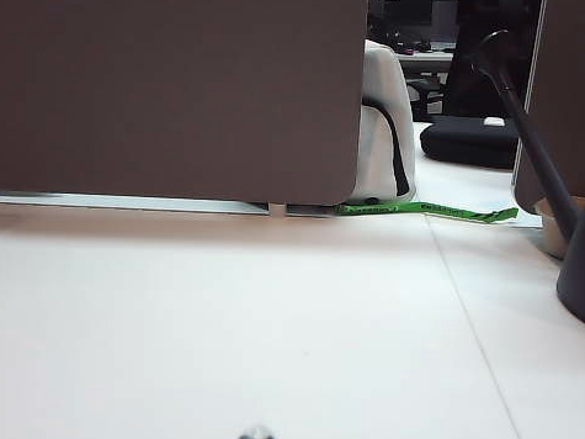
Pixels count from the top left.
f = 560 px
[request] So how far is the grey partition at (137, 61) from the spot at (28, 169)?
[reply] 207 millimetres
[request] The spot at (562, 36) from the spot at (411, 242), distance?
[reply] 286 millimetres
[request] Tell me how far into the scene the grey partition at (137, 61) sits, measured from the camera.
[reply] 671 millimetres
[request] Depth of the spot at (397, 373) from the viewer?
[reply] 421 millimetres
[request] What's the length of the vector from the spot at (397, 373) to the spot at (568, 83)?
[reply] 423 millimetres
